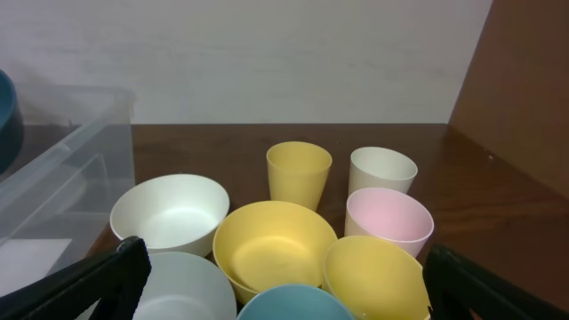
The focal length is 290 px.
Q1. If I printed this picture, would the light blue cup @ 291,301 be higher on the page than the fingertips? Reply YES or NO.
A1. NO

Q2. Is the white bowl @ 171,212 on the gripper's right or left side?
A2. left

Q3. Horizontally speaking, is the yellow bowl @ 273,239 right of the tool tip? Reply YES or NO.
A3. NO

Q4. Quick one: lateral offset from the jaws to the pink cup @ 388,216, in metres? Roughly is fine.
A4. 0.11 right

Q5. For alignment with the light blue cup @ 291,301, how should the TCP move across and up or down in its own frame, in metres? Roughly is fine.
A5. 0.01 right; 0.10 down

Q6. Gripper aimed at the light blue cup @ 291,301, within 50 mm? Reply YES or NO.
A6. NO

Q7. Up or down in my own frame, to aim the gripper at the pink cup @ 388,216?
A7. down

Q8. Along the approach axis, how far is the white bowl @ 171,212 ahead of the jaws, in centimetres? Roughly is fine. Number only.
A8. 22

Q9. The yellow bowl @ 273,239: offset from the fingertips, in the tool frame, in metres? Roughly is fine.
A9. 0.01 left; 0.15 down; 0.19 forward

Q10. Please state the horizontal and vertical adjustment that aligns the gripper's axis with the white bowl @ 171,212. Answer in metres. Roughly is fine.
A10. 0.14 left; 0.14 down

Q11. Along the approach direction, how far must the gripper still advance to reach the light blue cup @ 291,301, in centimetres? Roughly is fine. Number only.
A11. 6

